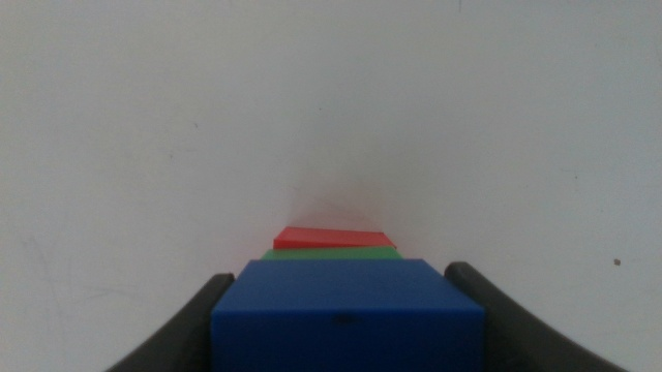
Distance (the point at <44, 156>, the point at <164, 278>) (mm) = 85
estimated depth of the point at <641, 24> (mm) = 248
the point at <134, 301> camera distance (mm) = 238
